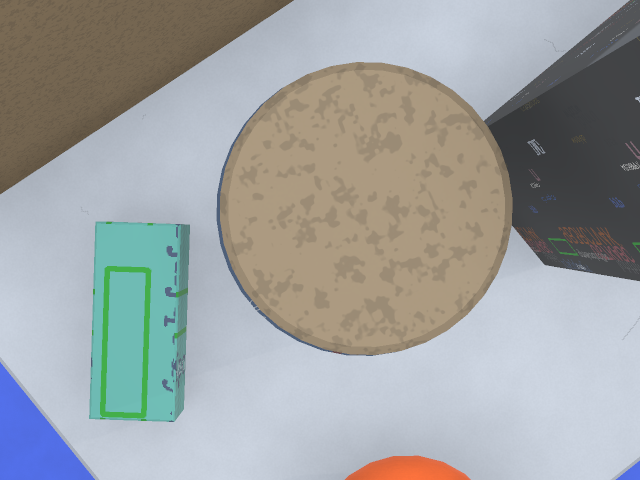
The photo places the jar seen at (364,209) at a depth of 7.7 inches.
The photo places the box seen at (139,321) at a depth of 12.7 inches.
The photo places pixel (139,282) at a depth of 12.7 inches.
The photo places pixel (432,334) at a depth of 7.7 inches.
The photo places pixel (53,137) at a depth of 12.5 inches.
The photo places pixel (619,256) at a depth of 9.5 inches.
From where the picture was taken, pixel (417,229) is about 7.7 inches away.
